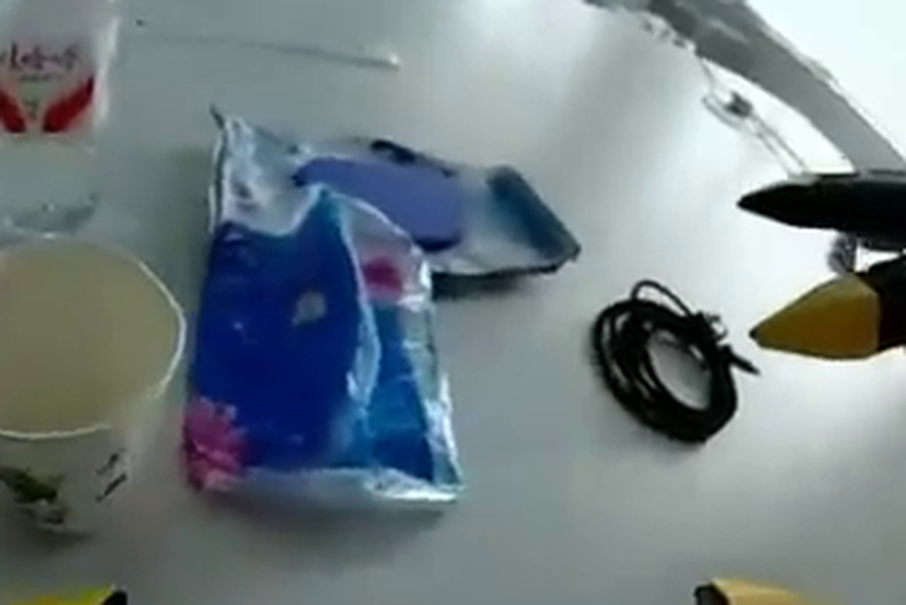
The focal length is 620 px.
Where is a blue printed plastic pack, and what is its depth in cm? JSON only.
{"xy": [319, 403], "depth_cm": 22.2}
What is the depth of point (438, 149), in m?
0.43
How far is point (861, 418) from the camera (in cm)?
43.4
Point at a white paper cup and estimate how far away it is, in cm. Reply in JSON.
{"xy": [41, 345], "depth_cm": 16.9}
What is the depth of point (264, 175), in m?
0.32
